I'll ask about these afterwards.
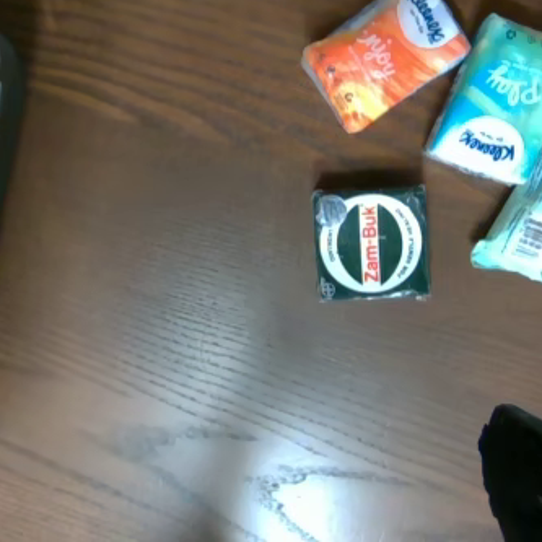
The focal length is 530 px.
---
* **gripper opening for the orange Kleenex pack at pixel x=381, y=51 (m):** 0.050
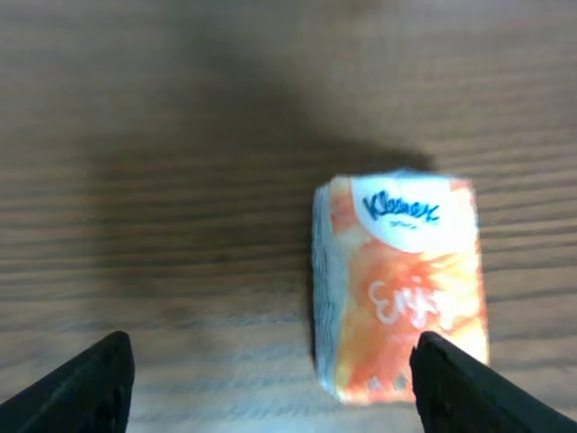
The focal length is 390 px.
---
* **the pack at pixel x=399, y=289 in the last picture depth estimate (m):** 0.124
